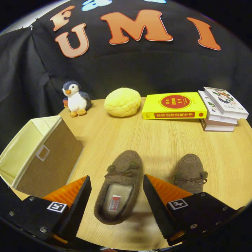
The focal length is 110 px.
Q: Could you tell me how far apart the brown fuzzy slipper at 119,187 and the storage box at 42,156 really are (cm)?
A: About 19.2 centimeters
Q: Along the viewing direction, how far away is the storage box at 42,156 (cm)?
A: About 20.5 centimeters
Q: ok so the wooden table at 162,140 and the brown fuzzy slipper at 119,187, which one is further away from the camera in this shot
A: The wooden table
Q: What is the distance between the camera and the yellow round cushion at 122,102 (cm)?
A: About 45.6 centimeters
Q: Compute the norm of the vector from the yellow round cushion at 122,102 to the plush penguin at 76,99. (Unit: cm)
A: About 27.8 centimeters
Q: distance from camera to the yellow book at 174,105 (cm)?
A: About 43.9 centimeters
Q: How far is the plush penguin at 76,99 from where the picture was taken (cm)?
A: About 56.1 centimeters
